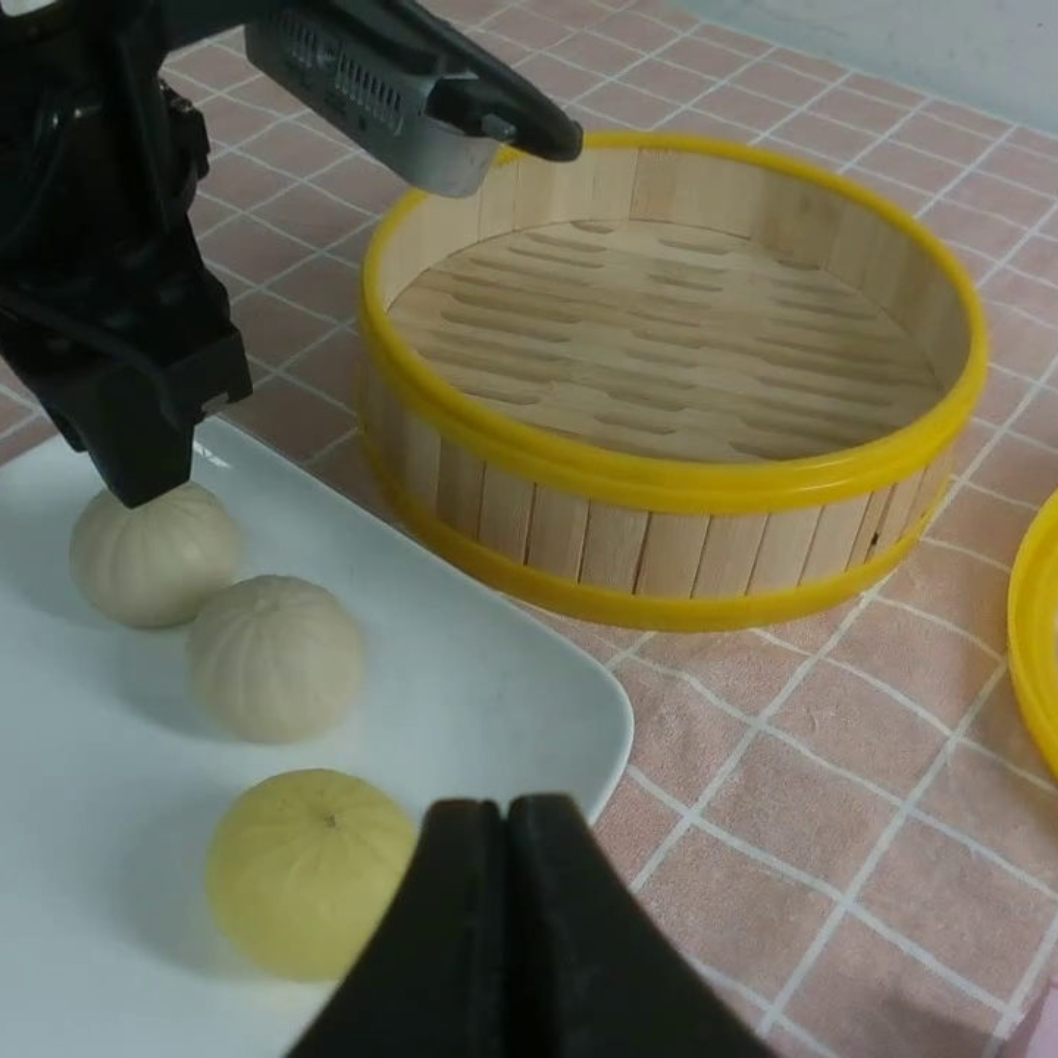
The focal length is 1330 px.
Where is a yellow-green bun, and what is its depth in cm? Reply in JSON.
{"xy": [309, 869], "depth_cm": 32.7}
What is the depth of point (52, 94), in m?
0.276
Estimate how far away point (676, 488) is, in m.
0.408
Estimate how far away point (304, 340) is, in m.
0.558
